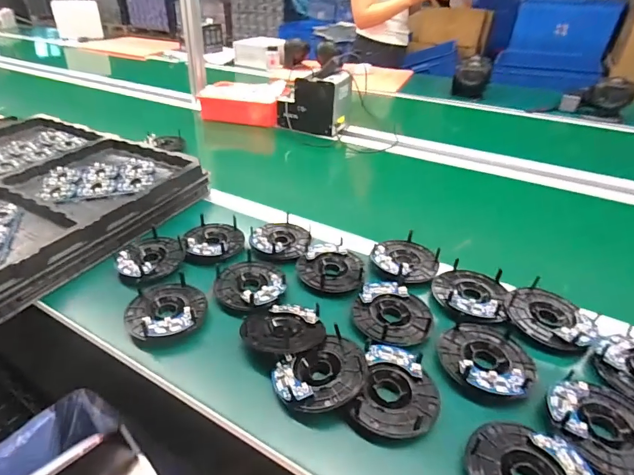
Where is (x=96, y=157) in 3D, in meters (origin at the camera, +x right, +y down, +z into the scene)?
(-0.481, -0.174, 0.823)

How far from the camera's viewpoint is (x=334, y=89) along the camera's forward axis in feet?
3.37

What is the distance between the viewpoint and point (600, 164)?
1508 millimetres

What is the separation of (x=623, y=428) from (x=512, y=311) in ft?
0.52

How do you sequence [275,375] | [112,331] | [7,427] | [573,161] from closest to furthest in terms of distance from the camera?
[275,375], [112,331], [7,427], [573,161]

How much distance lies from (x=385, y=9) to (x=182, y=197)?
4.960 ft

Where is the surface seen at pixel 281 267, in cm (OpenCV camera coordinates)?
(-5.5, 4.5, 59.0)

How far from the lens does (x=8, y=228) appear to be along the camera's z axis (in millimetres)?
591

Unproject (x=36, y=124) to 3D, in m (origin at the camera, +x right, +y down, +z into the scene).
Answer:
(-0.718, -0.289, 0.956)

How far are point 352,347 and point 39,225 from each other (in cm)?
52.9

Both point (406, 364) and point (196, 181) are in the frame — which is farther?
point (196, 181)

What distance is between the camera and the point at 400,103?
2.10m

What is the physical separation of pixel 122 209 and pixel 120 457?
359 mm

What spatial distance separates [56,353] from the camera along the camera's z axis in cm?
67.7

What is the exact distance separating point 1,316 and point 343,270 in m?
0.47

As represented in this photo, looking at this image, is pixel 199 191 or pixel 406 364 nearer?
pixel 406 364

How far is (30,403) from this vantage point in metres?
0.64

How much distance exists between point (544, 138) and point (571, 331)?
1.38 m

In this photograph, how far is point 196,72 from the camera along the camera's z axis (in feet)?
4.21

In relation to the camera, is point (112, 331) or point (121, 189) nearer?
point (112, 331)

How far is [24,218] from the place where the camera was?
2.029 ft

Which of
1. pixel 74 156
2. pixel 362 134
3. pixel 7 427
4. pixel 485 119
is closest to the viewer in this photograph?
pixel 7 427

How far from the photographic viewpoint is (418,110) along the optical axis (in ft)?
6.79
